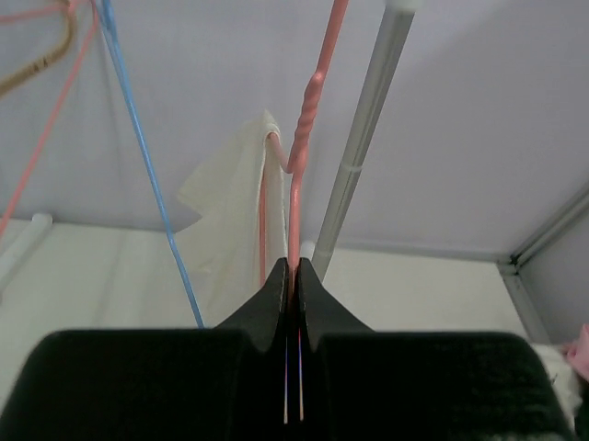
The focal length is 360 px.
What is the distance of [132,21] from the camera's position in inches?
17.46

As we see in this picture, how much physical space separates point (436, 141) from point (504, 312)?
411mm

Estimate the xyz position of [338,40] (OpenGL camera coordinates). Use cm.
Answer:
(5.3, 24.0, -47.0)

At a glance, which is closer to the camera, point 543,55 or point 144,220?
point 543,55

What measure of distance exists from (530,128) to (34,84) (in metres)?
0.761

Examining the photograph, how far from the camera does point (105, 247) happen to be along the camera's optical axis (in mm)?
690

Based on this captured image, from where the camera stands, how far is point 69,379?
0.032m

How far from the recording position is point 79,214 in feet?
2.313

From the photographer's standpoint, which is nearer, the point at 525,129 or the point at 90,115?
the point at 90,115

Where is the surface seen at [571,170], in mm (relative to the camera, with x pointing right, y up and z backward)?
(510, 99, -662)

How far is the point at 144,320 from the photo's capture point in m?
0.609

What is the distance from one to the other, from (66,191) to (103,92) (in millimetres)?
242

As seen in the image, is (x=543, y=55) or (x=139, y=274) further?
(x=139, y=274)

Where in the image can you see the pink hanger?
(294, 230)

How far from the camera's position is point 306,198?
2.280 feet

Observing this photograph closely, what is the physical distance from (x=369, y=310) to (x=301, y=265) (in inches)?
23.66

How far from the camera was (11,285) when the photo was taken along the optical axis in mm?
611

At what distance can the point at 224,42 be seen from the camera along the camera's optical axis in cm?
46.7
